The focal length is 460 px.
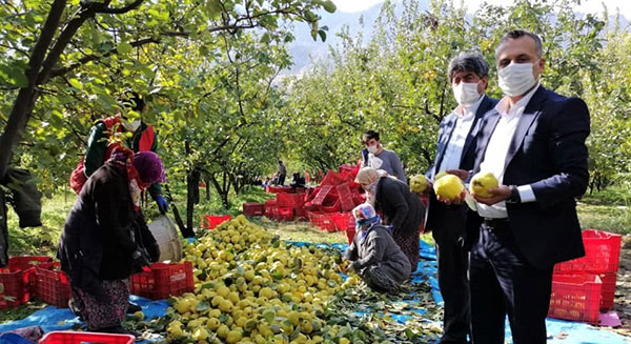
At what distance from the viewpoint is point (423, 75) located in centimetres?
805

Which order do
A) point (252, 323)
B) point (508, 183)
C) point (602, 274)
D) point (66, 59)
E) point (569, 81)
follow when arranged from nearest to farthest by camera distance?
point (508, 183) < point (66, 59) < point (252, 323) < point (602, 274) < point (569, 81)

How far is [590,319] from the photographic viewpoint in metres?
4.04

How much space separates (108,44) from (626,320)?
4.77m

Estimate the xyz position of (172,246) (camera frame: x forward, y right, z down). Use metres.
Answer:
(4.71, -1.45, 0.76)

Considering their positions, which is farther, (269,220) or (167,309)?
(269,220)

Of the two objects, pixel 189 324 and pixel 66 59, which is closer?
pixel 66 59

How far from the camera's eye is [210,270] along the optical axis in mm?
4895

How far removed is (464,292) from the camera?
3.34 m

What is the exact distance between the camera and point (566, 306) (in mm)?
4098

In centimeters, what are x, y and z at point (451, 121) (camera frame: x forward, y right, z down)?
(341, 100, -37)

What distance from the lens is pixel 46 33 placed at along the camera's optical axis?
1757mm

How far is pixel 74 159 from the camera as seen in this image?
286cm

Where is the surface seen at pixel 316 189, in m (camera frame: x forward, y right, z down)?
(10.87, 0.01, 0.42)

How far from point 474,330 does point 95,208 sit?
2584 millimetres

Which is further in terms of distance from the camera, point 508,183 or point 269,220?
point 269,220

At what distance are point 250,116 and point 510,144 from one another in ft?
24.1

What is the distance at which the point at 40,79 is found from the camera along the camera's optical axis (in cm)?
190

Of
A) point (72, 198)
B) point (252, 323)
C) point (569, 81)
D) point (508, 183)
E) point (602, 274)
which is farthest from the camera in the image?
point (72, 198)

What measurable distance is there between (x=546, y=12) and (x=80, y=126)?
23.5ft

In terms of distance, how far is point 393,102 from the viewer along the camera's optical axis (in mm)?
9836

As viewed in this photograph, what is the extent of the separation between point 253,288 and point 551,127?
307cm

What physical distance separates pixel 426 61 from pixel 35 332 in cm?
690
